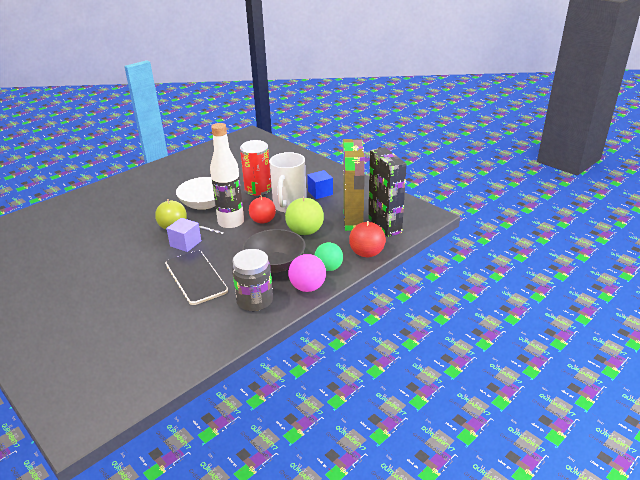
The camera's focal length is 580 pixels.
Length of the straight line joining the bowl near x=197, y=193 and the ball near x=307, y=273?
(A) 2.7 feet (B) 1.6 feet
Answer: (B)
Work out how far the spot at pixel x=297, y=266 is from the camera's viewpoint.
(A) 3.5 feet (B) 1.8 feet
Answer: (A)
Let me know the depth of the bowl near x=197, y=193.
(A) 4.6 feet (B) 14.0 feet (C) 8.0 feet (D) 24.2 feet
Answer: (A)
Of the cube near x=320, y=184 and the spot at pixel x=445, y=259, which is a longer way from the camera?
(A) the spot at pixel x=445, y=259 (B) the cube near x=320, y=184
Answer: (A)
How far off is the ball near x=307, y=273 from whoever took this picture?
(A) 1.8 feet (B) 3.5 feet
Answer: (B)
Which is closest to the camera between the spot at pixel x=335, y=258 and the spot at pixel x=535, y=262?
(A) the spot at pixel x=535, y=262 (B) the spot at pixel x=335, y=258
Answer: (B)
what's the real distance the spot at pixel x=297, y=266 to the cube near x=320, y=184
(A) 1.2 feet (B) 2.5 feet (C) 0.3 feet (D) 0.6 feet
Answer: (A)
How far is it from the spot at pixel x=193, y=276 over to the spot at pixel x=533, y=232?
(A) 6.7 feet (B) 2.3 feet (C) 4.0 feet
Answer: (A)
